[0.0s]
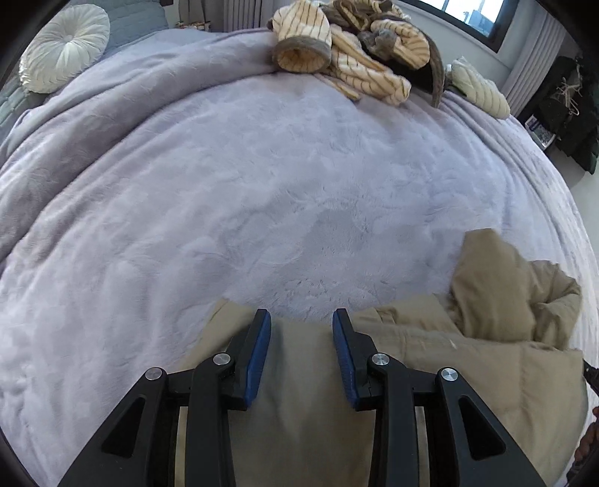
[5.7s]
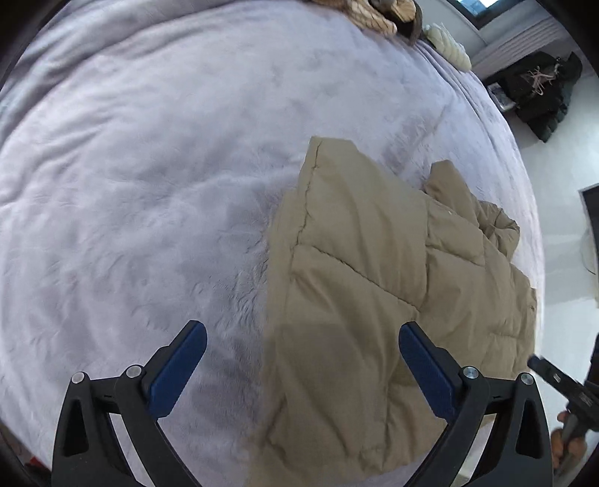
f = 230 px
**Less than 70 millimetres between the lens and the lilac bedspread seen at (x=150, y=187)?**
No

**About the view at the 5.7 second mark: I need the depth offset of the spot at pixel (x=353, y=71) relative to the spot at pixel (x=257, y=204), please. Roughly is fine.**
The spot at pixel (x=353, y=71) is farther from the camera than the spot at pixel (x=257, y=204) by 121 millimetres.

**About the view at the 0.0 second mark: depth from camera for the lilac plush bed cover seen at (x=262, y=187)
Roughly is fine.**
The estimated depth of the lilac plush bed cover seen at (x=262, y=187) from the camera is 216 millimetres.

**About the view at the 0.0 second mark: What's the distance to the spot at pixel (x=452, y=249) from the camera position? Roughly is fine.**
The camera sees the spot at pixel (x=452, y=249) at a depth of 201 millimetres.

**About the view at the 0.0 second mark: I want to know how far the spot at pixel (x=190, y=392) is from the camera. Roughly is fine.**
The range from the camera to the spot at pixel (x=190, y=392) is 56 millimetres.

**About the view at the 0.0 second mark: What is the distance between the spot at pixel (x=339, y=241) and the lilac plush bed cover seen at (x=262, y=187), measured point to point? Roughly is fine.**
The Euclidean distance from the spot at pixel (x=339, y=241) to the lilac plush bed cover seen at (x=262, y=187) measures 90 millimetres.

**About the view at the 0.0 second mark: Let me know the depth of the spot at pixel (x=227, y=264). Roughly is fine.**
The spot at pixel (x=227, y=264) appears at a camera distance of 178 millimetres.

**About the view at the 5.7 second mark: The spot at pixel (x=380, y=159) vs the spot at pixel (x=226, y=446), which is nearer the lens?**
Comparing the spot at pixel (x=380, y=159) and the spot at pixel (x=226, y=446), the smaller distance from the camera belongs to the spot at pixel (x=226, y=446).

